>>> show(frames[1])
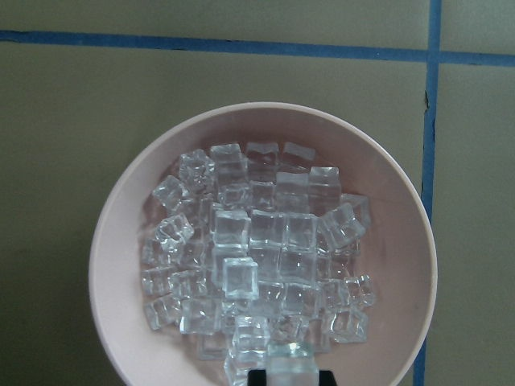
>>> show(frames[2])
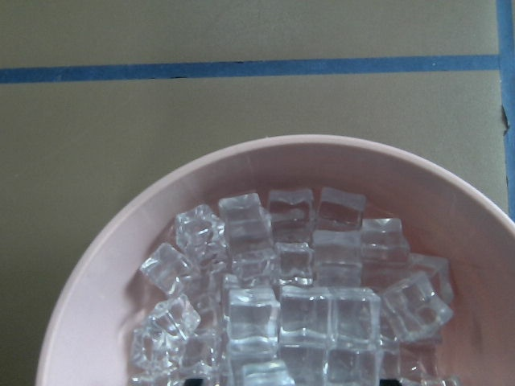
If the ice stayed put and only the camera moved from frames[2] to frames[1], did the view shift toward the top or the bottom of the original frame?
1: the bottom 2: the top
2: the top

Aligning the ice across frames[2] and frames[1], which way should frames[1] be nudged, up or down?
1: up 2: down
1: up

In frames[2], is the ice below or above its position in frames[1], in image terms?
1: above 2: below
1: above

